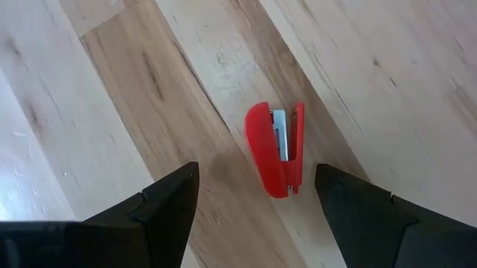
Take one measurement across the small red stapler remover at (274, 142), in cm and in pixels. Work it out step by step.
True span ≈ 3.5 cm
Endpoints: (274, 110), (274, 196)
Span in the image = 196 − 110 = 86 px
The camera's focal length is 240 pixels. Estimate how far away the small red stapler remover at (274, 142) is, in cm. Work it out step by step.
Depth = focal length × true span ÷ span in the image = 240 × 3.5 ÷ 86 = 9.8 cm
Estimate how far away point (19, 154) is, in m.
0.12
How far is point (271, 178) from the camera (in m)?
0.10
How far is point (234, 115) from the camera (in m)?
0.12
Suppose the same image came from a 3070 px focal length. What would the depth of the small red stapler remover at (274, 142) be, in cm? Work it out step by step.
Depth = focal length × true span ÷ span in the image = 3070 × 3.5 ÷ 86 = 124.9 cm
